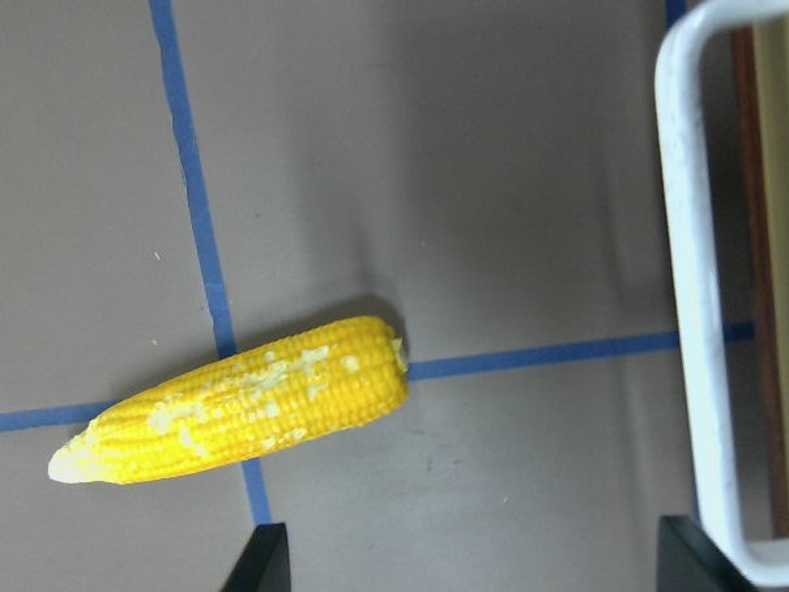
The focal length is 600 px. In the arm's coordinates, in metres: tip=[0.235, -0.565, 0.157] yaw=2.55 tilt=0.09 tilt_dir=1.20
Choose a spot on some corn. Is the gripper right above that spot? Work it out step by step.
Corn: at (291, 391)
Going straight down, the gripper lands at: (439, 368)
Error right in the picture ≈ -0.067 m
Error up in the picture ≈ 0.004 m
Picture right, in the arm's axes = (cos(yaw), sin(yaw)) = (cos(2.55), sin(2.55)) = (-0.830, 0.558)
Picture up, in the arm's axes = (-sin(yaw), cos(yaw)) = (-0.558, -0.830)
Move = error right · picture right + error up · picture up = -0.067 · (-0.830, 0.558) + 0.004 · (-0.558, -0.830) = (0.053, -0.041) m
Goal = tip + move = (0.235, -0.565) + (0.053, -0.041) = (0.288, -0.606) m
Distance to move = √(0.053² + (-0.041)²) = 0.067 m
Lined up (within 0.02 m)? 0.067 ≥ 0.02, so no
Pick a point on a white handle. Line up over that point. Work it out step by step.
White handle: at (776, 562)
Going straight down, the gripper lands at: (439, 368)
Error right in the picture ≈ 0.100 m
Error up in the picture ≈ -0.025 m
Picture right, in the arm's axes = (cos(yaw), sin(yaw)) = (cos(2.55), sin(2.55)) = (-0.830, 0.558)
Picture up, in the arm's axes = (-sin(yaw), cos(yaw)) = (-0.558, -0.830)
Move = error right · picture right + error up · picture up = 0.100 · (-0.830, 0.558) + (-0.025) · (-0.558, -0.830) = (-0.069, 0.077) m
Goal = tip + move = (0.235, -0.565) + (-0.069, 0.077) = (0.166, -0.488) m
Distance to move = √((-0.069)² + 0.077²) = 0.103 m
Lined up already (within 0.02 m)? 0.103 ≥ 0.02, so no
